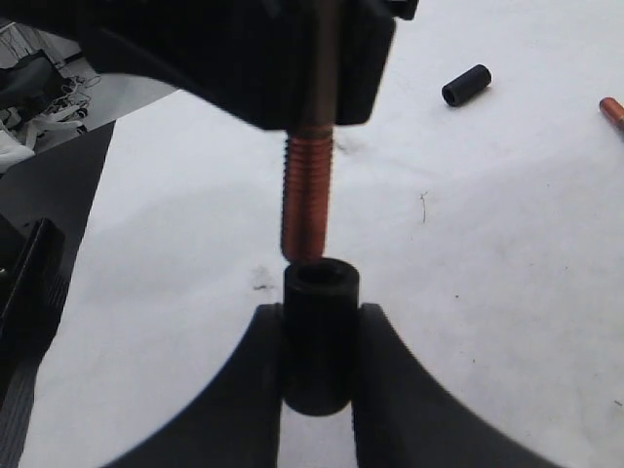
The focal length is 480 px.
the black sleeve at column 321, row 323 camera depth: 102 mm.
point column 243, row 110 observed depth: 83 mm.
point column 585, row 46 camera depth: 373 mm.
